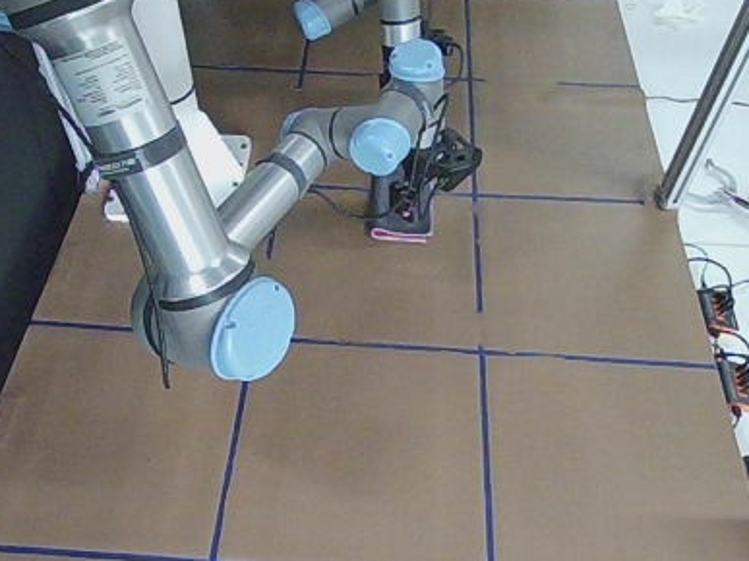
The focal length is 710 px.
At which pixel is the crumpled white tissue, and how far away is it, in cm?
(672, 14), 203.6 cm
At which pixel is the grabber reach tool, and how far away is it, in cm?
(722, 184), 162.6 cm
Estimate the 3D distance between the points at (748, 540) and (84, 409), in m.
1.036
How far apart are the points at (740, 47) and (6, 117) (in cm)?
125.9
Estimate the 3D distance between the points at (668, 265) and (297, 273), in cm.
70.1
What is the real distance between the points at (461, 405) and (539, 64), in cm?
100.1
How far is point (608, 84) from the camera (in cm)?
167.9
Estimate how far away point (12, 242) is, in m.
1.382
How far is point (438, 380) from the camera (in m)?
1.200
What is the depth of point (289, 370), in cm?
121.6
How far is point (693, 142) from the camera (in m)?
1.301
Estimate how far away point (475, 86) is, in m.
1.681
